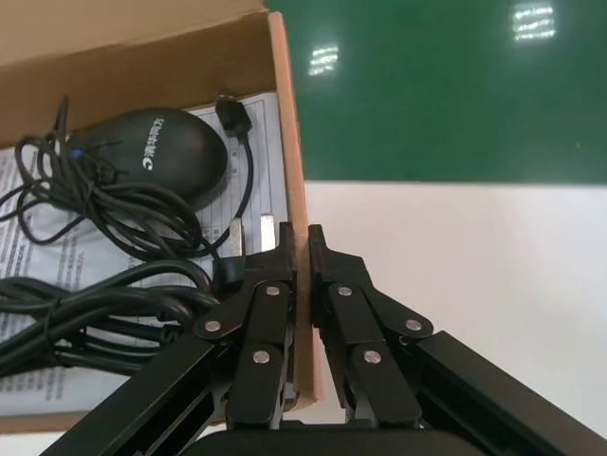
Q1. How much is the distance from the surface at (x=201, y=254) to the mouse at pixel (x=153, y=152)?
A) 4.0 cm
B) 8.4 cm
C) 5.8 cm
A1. C)

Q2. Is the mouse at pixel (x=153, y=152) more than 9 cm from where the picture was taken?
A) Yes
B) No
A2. A)

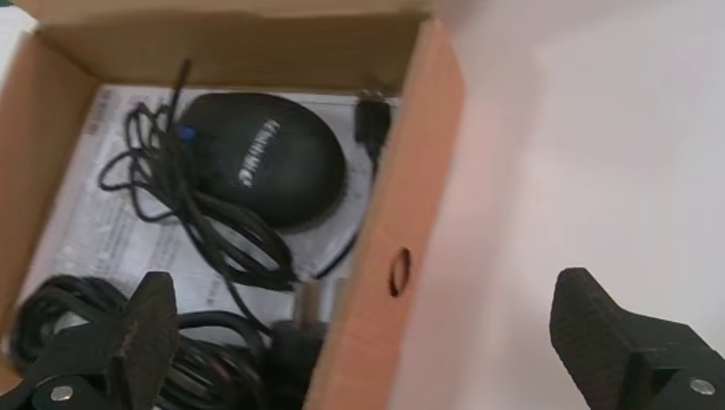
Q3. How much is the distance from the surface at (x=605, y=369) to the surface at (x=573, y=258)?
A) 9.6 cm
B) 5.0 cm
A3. A)

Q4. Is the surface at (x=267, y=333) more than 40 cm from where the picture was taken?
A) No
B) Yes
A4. A)

